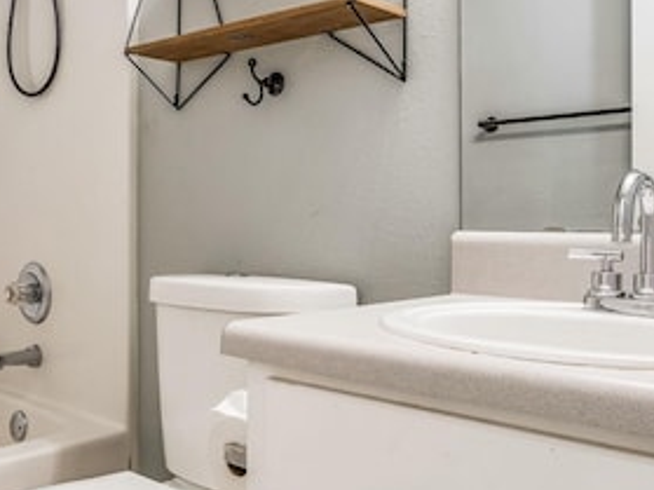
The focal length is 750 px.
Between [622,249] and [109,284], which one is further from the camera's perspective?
[109,284]

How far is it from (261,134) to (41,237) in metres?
0.82

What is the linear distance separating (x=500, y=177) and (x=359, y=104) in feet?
1.05

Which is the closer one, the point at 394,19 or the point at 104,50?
the point at 394,19

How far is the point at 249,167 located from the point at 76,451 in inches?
31.2

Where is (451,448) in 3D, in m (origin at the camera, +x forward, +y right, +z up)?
(0.78, 0.12, -0.20)

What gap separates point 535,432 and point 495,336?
1.29 feet

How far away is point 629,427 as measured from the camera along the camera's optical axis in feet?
2.21

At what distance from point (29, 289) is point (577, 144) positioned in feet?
4.82

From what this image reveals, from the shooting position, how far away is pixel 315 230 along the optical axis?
1.58 meters

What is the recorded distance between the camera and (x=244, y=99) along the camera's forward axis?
1682 millimetres

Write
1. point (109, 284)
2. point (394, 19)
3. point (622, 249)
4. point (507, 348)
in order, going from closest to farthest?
1. point (507, 348)
2. point (622, 249)
3. point (394, 19)
4. point (109, 284)

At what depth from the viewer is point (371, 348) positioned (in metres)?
0.82

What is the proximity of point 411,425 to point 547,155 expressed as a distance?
26.3 inches

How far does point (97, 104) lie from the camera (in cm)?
192

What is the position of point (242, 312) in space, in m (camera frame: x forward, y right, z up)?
(1.40, -0.16, -0.13)

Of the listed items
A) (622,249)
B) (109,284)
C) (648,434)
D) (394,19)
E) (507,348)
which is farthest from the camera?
(109,284)

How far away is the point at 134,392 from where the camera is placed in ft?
6.06

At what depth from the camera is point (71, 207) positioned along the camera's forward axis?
198 cm

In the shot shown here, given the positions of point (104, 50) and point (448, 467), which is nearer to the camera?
point (448, 467)

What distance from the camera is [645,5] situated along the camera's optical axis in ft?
4.05

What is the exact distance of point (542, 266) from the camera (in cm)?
129

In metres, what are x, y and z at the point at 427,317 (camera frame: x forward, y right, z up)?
(1.08, 0.13, -0.10)
